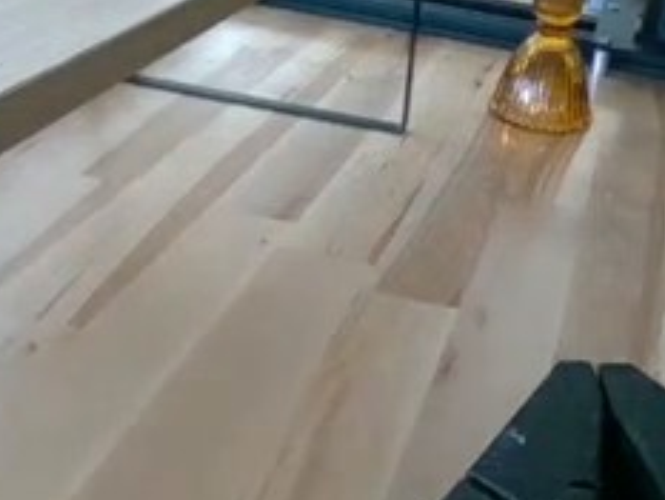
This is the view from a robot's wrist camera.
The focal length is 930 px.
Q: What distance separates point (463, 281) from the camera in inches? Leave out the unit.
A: 17.5
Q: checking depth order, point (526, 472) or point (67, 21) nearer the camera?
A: point (526, 472)
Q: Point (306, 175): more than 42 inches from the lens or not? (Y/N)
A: N
